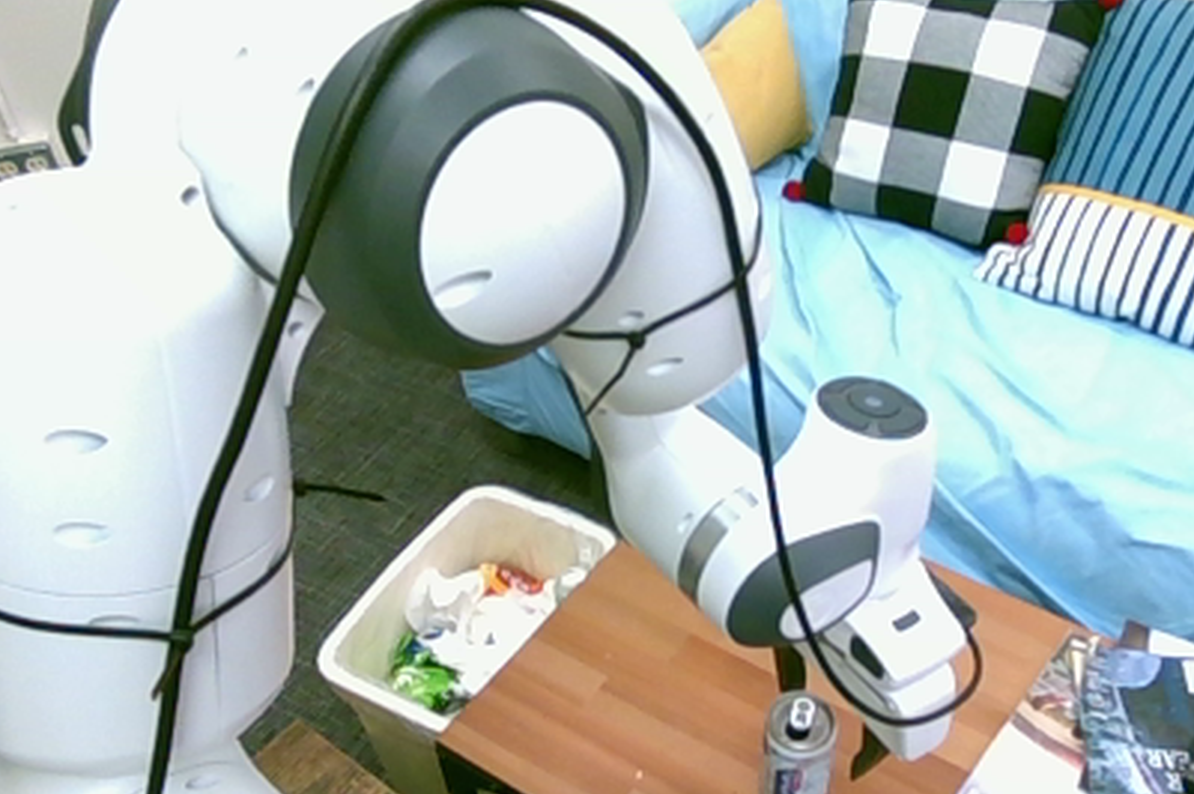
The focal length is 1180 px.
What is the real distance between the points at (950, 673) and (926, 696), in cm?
2.4
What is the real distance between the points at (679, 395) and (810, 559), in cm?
19.1
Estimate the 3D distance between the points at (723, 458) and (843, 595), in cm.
11.0
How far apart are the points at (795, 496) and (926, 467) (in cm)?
9.0
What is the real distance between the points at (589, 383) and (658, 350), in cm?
4.8
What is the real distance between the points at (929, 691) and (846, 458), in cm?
19.1
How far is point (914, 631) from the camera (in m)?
0.774
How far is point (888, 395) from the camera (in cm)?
71.1
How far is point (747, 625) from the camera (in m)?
0.689
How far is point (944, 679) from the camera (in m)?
0.789
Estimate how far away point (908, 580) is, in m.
0.782
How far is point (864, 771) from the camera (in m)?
0.913
